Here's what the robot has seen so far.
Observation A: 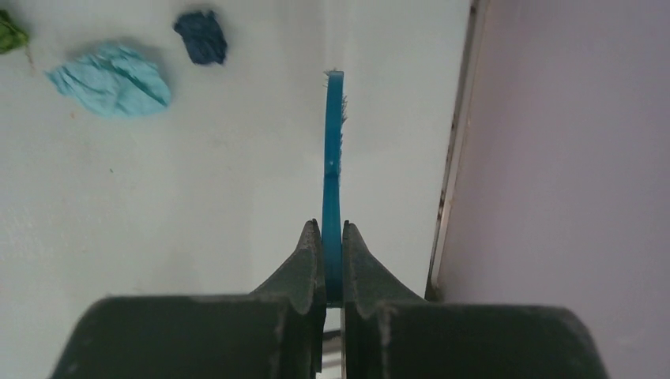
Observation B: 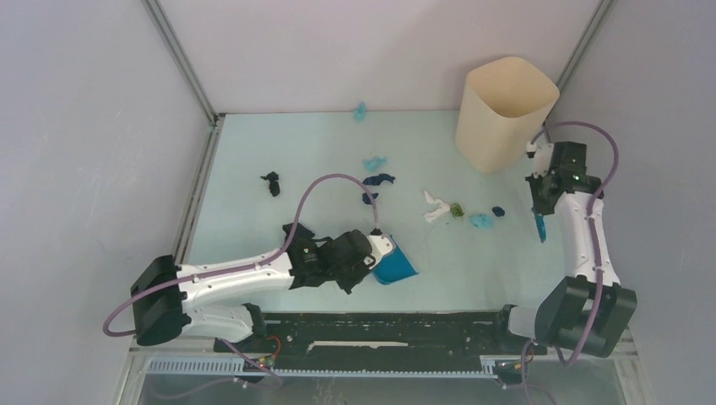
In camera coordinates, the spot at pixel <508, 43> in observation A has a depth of 30 cm.
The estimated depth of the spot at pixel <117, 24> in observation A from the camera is 22 cm.
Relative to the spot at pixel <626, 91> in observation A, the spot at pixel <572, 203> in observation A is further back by 4 cm.
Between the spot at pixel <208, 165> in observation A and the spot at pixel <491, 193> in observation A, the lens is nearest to the spot at pixel <208, 165> in observation A.
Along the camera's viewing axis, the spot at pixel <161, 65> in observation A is 24 cm out.
